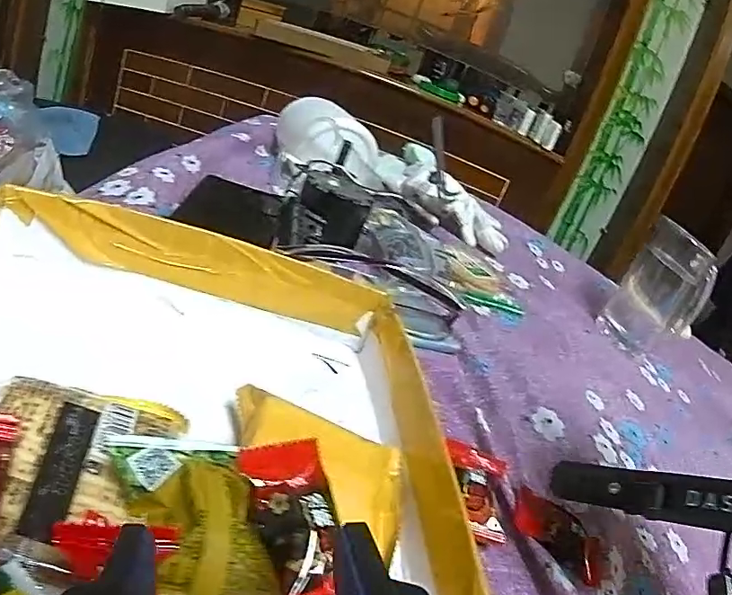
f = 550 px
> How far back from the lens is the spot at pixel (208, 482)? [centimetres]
15 centimetres, roughly.
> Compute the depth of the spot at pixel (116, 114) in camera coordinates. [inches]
50 inches or so.
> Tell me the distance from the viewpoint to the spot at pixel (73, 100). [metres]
1.27 metres from the camera.
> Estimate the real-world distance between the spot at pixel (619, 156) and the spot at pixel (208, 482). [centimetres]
It comes to 152 centimetres.
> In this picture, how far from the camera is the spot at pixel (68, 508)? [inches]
It's roughly 6 inches from the lens.
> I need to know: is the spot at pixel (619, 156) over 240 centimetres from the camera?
No
